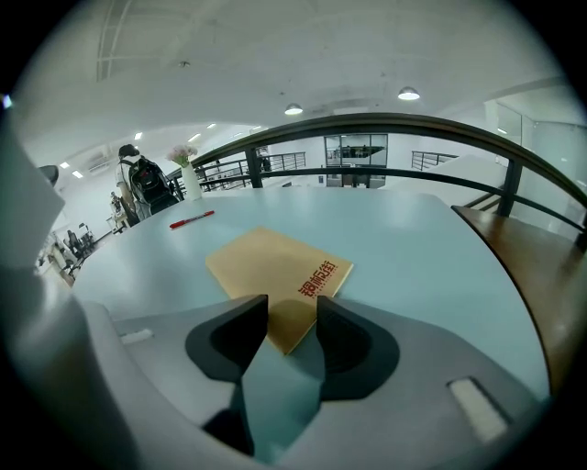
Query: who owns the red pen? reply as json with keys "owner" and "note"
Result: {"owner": null, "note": "can't tell who owns it from a photo"}
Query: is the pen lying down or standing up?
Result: it's lying flat on the table.
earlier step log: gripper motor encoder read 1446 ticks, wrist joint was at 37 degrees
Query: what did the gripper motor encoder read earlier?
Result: 1446 ticks
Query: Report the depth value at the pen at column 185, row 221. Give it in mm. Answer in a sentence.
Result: The depth at the pen at column 185, row 221 is 355 mm.
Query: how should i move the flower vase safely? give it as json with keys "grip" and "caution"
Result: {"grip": "hold it gently around the body and keep it upright", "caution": "move slowly so it doesn't tip or knock the flowers"}
